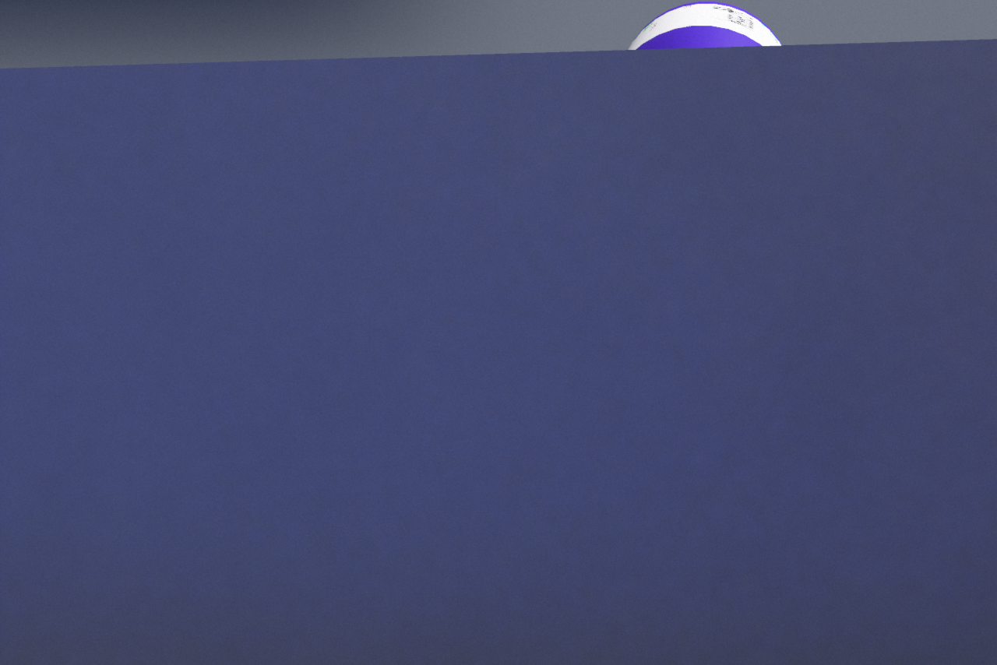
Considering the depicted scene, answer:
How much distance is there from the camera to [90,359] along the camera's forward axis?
60.6 centimetres

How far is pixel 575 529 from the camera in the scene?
0.59 meters

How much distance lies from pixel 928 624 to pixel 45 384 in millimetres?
237

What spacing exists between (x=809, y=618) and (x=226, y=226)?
181 mm

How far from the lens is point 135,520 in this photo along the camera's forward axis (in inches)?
23.93

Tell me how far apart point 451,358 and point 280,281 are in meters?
0.05

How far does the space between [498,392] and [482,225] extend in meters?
0.04

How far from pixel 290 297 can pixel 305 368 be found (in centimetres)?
1.9

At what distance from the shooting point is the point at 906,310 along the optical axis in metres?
0.58

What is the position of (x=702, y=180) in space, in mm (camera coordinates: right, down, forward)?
(52, -38, 583)

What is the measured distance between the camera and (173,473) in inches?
23.84

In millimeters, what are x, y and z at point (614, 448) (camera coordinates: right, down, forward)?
(30, 30, 591)

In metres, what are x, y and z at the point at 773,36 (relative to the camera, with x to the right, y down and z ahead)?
(0.095, -0.102, 0.799)

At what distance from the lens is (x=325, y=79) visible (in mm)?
593

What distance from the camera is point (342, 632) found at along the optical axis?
0.60m

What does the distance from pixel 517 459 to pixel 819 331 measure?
8.4cm

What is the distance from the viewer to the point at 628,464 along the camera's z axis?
1.940ft

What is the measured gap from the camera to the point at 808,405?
0.58 meters
